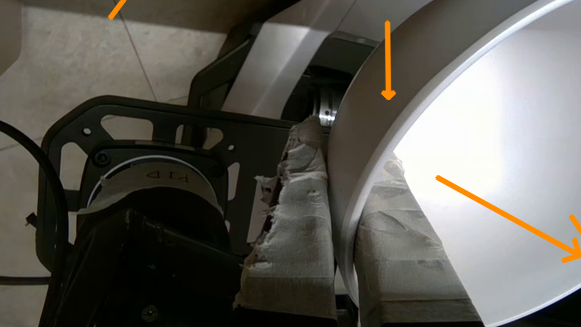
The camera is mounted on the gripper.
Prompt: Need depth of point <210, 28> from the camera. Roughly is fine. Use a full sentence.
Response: The depth of point <210, 28> is 78 cm.

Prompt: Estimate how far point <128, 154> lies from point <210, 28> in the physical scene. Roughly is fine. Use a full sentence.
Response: Taking depth into account, point <210, 28> and point <128, 154> are 55 cm apart.

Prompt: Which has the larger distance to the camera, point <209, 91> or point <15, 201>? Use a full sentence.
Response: Of the pair point <209, 91> and point <15, 201>, the one farther out is point <15, 201>.

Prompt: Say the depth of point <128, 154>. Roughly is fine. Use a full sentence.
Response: Point <128, 154> has a depth from the camera of 29 cm.

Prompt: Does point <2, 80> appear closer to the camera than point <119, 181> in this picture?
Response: No

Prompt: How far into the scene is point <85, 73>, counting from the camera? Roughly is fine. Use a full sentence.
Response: Measured from the camera, point <85, 73> is 77 cm away.

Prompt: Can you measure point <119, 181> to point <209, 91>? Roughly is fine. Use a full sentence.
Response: The actual distance between point <119, 181> and point <209, 91> is close to 37 cm.

